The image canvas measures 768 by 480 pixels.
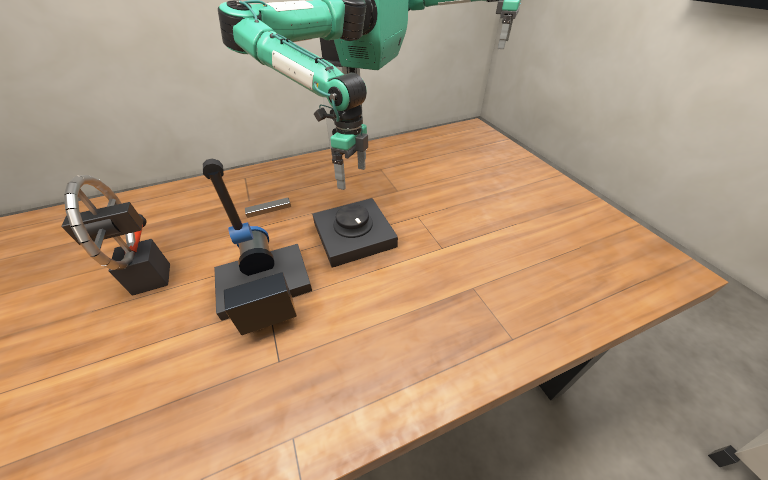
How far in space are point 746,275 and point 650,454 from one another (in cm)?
123.0

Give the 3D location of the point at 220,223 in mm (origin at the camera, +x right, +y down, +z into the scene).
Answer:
(-472, -48, 904)

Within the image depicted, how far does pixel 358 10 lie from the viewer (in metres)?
1.01

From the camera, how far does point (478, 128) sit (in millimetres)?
1318

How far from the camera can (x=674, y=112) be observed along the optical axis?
5.729 ft

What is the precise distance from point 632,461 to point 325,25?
1.82 m

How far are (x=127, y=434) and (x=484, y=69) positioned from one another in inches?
133.03

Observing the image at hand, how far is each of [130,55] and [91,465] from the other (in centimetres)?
234.4

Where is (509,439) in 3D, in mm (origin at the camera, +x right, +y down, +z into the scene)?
(473, 753, 1182)

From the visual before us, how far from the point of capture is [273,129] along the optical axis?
2.54m

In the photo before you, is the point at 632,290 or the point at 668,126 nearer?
the point at 632,290

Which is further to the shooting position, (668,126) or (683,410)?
(668,126)

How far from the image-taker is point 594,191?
2.30 m

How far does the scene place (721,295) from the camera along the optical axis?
5.352ft

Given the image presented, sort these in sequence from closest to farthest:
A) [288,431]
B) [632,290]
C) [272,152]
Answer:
1. [288,431]
2. [632,290]
3. [272,152]

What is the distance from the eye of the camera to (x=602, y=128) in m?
2.14

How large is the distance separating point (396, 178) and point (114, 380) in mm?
861

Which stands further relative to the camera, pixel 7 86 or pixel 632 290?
pixel 7 86

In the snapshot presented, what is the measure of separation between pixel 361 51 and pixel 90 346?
4.019 feet

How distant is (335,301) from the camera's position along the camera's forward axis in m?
0.71

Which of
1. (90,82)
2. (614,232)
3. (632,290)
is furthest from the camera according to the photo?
(90,82)

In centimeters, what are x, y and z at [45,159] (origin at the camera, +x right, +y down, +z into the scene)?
(-226.3, -53.8, 209.5)

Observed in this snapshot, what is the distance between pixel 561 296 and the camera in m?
0.71
